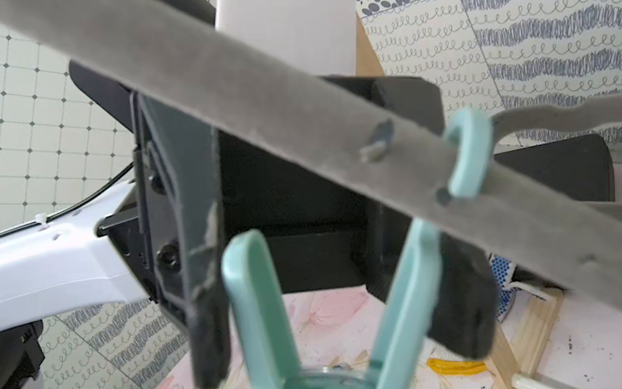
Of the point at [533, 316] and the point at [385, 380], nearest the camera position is the point at [385, 380].
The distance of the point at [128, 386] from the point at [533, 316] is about 724 mm.
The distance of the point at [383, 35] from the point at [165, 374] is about 734 mm.
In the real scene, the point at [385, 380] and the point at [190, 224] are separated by 42 mm, point to point.
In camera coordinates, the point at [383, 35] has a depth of 777 mm.
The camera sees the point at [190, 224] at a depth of 80 mm.
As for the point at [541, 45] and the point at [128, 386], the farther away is the point at [128, 386].
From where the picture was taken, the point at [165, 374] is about 874 mm away.
